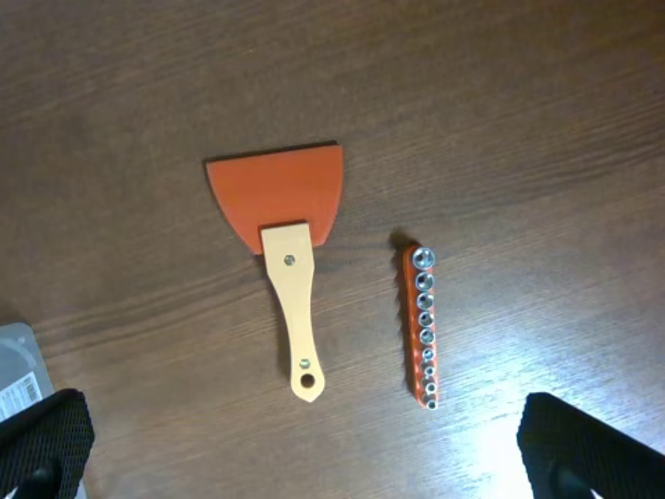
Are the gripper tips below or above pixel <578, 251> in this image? Below
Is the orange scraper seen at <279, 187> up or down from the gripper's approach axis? Down
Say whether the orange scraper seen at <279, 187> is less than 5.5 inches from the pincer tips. No
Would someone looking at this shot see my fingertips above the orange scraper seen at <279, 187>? No
